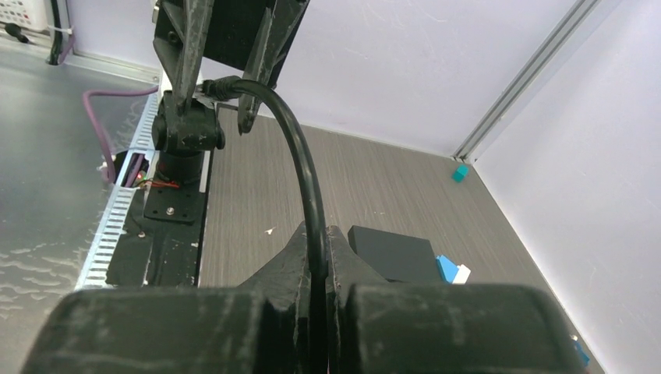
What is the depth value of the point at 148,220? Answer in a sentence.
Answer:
From the viewpoint of this photo, the point at 148,220 is 473 mm away.
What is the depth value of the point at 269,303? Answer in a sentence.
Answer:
From the viewpoint of this photo, the point at 269,303 is 39 mm away.
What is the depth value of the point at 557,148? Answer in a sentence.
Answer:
From the viewpoint of this photo, the point at 557,148 is 770 mm away.
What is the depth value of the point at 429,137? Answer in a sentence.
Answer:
From the viewpoint of this photo, the point at 429,137 is 977 mm away.
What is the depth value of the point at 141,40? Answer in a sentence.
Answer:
From the viewpoint of this photo, the point at 141,40 is 670 mm away.
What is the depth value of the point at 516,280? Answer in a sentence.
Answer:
From the viewpoint of this photo, the point at 516,280 is 681 mm away.
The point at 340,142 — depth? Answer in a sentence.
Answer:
Measured from the camera, the point at 340,142 is 796 mm away.
